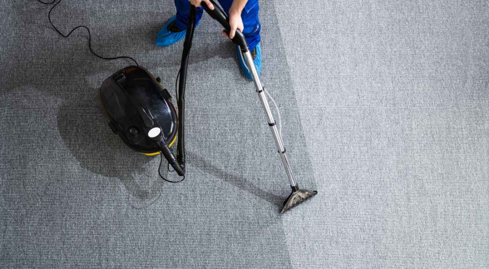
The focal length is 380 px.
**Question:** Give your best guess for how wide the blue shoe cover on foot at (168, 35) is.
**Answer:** about 0.13 m

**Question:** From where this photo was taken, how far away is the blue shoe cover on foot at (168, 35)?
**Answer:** about 2.42 m

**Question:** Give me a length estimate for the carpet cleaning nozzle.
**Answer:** about 0.25 m

